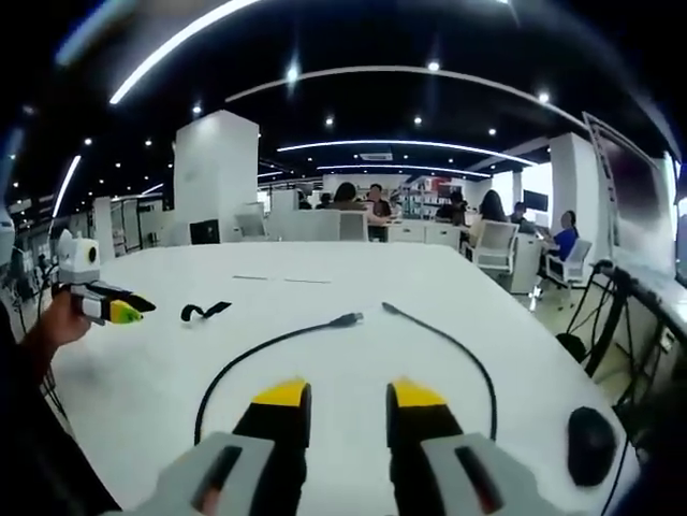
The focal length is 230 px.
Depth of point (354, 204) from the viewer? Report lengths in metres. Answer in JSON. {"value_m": 2.230}
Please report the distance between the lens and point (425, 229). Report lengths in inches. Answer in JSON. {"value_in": 91.4}
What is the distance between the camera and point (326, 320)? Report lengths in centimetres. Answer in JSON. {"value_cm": 37.1}
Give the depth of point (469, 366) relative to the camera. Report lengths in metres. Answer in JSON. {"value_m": 0.238}
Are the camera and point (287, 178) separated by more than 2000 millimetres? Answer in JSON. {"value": true}
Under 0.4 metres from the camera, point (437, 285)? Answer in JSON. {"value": false}
